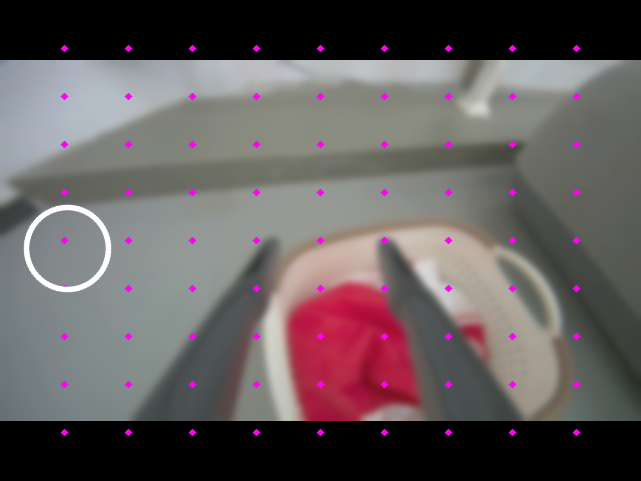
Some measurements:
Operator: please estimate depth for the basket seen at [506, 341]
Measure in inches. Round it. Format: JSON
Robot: {"answer_in": 12}
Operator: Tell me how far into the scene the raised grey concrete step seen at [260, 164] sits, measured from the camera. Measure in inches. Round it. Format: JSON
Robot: {"answer_in": 19}
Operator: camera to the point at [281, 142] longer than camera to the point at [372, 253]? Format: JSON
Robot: {"answer": true}
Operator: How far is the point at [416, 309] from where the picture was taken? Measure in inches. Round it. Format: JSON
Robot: {"answer_in": 3}
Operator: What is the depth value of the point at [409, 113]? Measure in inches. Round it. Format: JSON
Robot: {"answer_in": 25}
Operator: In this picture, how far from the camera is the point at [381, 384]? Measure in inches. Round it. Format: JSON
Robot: {"answer_in": 10}
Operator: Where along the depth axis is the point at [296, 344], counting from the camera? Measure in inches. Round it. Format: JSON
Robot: {"answer_in": 11}
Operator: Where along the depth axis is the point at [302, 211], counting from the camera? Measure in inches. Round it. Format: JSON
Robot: {"answer_in": 19}
